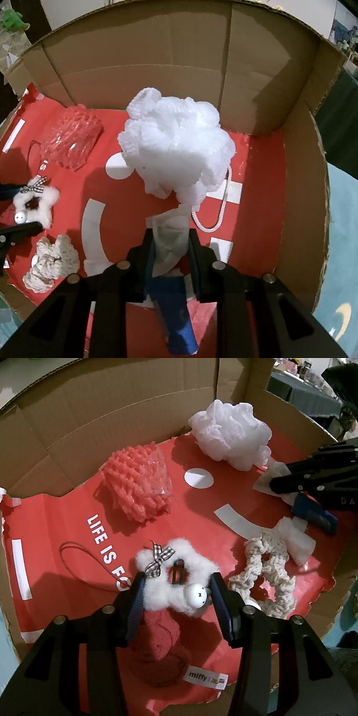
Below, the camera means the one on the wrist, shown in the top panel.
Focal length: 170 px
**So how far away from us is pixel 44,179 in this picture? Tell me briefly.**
Depth: 14.4 cm.

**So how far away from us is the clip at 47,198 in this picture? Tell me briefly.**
Depth: 13.4 cm.

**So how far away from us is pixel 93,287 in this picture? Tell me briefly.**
Depth: 5.8 cm.

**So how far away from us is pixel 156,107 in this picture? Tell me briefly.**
Depth: 9.0 cm.

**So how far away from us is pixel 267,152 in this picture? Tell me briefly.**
Depth: 15.3 cm.

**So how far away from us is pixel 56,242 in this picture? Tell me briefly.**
Depth: 10.5 cm.

